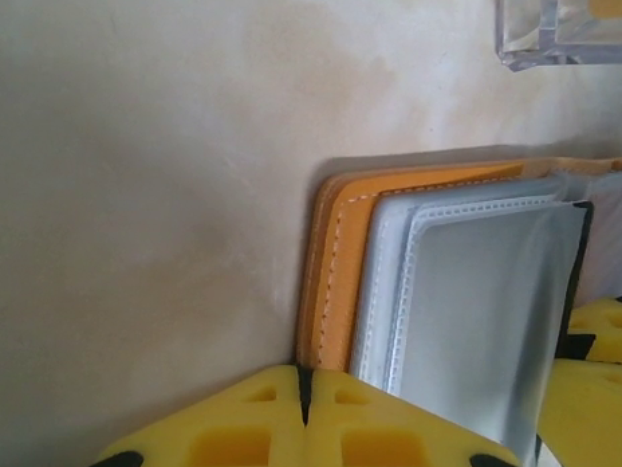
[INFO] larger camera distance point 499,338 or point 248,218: Point 499,338
